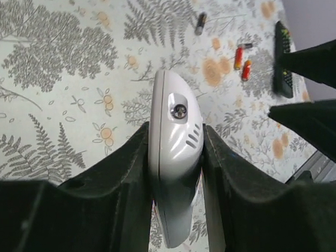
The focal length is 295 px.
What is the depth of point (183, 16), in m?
0.437
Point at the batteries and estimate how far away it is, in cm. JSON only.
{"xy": [237, 57], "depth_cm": 51.8}
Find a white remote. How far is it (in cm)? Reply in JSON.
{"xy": [173, 168], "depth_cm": 10.3}
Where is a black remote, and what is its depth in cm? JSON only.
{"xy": [283, 80], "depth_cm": 59.1}
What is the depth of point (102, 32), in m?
0.328
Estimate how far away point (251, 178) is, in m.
0.080
